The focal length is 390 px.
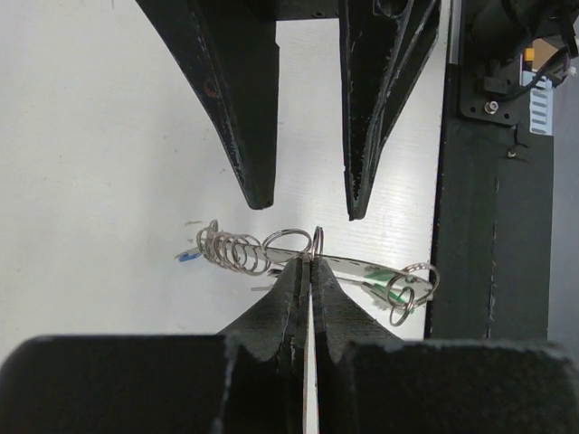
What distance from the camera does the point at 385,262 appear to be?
0.381 m

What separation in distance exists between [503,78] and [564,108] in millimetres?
87

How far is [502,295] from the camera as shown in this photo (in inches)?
15.18

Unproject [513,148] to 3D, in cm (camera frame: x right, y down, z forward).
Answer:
(24.3, -7.4, 40.8)

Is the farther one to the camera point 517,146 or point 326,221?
point 517,146

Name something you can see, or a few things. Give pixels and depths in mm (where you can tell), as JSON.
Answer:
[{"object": "keyring", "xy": [234, 250]}, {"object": "black base plate", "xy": [488, 226], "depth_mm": 395}, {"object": "green key", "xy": [396, 297]}]

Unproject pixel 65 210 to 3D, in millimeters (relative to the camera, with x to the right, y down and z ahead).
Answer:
(-200, -6, 363)

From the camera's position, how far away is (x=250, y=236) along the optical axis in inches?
14.30

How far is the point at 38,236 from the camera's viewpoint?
0.357 meters

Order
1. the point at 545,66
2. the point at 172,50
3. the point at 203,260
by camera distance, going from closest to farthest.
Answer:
the point at 172,50 < the point at 203,260 < the point at 545,66

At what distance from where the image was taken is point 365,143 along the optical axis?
0.131 meters

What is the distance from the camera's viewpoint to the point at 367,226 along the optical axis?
15.11 inches

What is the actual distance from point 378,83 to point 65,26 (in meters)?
0.387

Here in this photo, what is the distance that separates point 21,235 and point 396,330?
1.152ft

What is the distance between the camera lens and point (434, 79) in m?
0.412

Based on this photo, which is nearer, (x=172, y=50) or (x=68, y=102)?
(x=172, y=50)

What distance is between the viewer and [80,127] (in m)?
0.374

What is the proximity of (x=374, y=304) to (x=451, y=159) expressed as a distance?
0.172 m
